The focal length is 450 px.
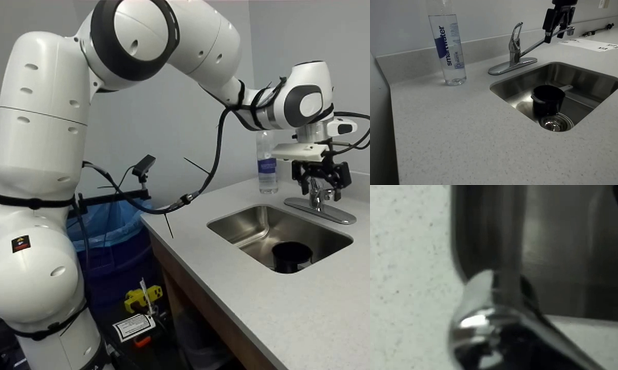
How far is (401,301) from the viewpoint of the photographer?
27.4 centimetres

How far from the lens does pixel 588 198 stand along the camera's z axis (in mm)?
336

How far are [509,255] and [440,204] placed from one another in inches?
4.23

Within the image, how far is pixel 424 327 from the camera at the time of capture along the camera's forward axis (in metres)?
0.28

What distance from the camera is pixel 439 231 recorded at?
25.4 centimetres

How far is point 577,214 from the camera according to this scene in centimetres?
34.0

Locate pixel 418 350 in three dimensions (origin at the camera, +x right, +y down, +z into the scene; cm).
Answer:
(-4.7, 4.6, 28.7)

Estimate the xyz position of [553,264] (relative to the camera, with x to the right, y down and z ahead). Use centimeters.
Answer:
(4.7, -1.1, 35.2)

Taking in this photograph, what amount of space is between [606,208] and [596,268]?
4.9 cm

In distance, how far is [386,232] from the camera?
0.26 metres

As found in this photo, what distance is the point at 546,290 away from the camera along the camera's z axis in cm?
34.8

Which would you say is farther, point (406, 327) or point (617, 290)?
point (617, 290)

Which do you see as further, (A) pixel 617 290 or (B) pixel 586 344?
(A) pixel 617 290

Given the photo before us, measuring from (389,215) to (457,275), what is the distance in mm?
49

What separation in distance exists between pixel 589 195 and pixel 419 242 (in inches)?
5.61

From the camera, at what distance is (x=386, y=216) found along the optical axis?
25.3 centimetres

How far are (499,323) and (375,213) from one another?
146 millimetres

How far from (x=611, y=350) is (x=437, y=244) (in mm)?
122

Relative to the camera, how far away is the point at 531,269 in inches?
13.96

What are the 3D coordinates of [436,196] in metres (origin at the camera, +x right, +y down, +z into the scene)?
(-0.030, -0.042, 0.246)
